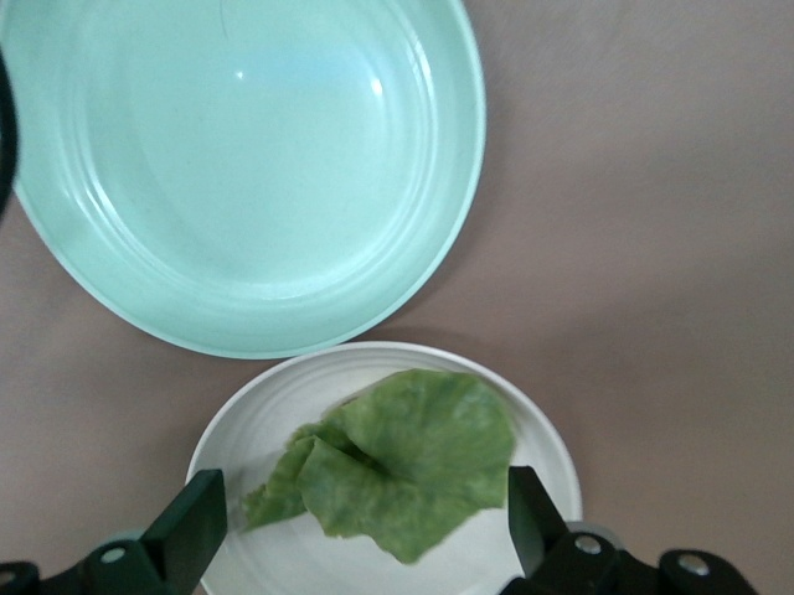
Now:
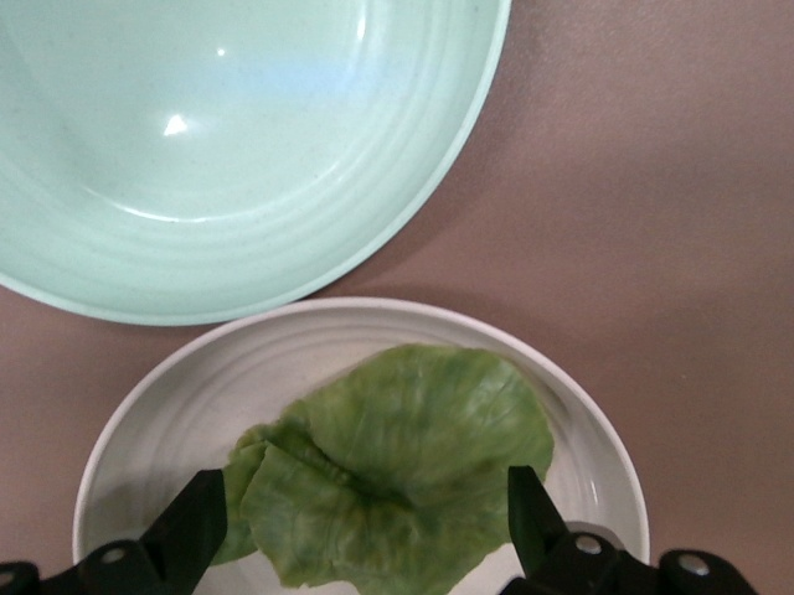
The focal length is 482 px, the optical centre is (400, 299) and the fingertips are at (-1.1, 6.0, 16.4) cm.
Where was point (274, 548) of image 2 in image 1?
[319, 510]
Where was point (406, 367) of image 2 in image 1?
[412, 385]
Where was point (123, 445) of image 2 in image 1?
[216, 440]
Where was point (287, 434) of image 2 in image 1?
[328, 431]
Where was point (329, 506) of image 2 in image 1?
[359, 481]
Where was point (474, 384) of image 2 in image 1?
[459, 398]
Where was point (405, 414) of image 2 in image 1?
[411, 417]
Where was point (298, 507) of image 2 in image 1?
[337, 481]
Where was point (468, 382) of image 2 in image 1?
[455, 396]
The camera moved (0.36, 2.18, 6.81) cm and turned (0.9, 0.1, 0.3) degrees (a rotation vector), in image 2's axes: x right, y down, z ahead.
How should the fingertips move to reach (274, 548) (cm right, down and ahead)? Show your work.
Match in image 1: (319, 510)
Lens distortion: small
Without the rotation = (319, 510) rotated by (-0.9, -0.1, -0.3) degrees = (319, 520)
Shift in x = 319 - 274 = 45 px
Pixels from centre = 319 - 400 = -81 px
Depth = (focal length · move right - pixels from centre · move ahead) / shift = (482 · 0.36 - (-81) · 6.81) / 45 = (173.52 - (-551.61)) / 45 = 725.13 / 45 = 16.1 cm
Right of the camera = (x - centre x) · depth / focal length = (274 - 400) · 16.1 / 482 = -4.2 cm
Down from the camera = (y - centre y) · depth / focal length = (548 - 299) · 16.1 / 482 = 8.3 cm
Offset = (right, down, depth) - fingertips = (-4.2, 8.3, 16.1) - (-1.1, 6.0, 16.4) = (-3.1, 2.3, -0.3) cm
Would the fingertips close on that exact spot? no
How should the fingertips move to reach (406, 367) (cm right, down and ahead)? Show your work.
Match in image 1: (412, 385)
Lens distortion: small
Without the rotation = (412, 385) rotated by (-0.9, -0.1, -0.3) degrees = (412, 393)
Shift in y = 393 - 367 = 26 px
Pixels from centre = 393 - 299 = 94 px
Depth = (focal length · move down - pixels from centre · move ahead) / shift = (482 · 2.18 - 94 · 6.81) / 26 = (1050.76 - 640.14) / 26 = 410.62 / 26 = 15.8 cm
Right of the camera = (x - centre x) · depth / focal length = (406 - 400) · 15.8 / 482 = 0.2 cm
Down from the camera = (y - centre y) · depth / focal length = (367 - 299) · 15.8 / 482 = 2.2 cm
Offset = (right, down, depth) - fingertips = (0.2, 2.2, 15.8) - (-1.1, 6.0, 16.4) = (1.3, -3.8, -0.6) cm
Would the fingertips close on that exact spot? no
